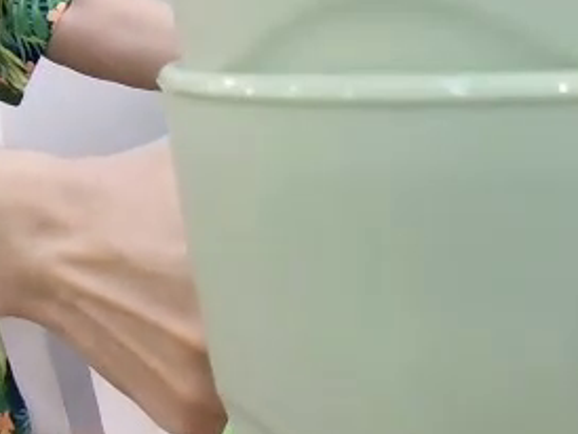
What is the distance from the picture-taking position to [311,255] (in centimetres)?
7.0

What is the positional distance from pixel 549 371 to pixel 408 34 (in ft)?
0.113

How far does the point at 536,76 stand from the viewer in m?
0.058

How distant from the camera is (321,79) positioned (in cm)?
6.4

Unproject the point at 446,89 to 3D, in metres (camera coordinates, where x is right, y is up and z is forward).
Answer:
(0.012, 0.010, 0.059)

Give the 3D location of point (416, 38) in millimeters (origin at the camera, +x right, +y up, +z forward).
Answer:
(10, 15, 61)

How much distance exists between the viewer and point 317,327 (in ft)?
0.240

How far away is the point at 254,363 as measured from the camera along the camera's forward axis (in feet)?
0.267

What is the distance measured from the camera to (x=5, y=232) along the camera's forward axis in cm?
26.5

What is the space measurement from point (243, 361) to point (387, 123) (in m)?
0.035

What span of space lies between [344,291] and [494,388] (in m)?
0.017

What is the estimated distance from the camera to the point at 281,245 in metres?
0.072

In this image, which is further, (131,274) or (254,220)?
(131,274)

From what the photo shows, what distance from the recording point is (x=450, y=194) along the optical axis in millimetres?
63

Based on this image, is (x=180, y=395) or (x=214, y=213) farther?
(x=180, y=395)

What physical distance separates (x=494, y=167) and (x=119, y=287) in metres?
0.215
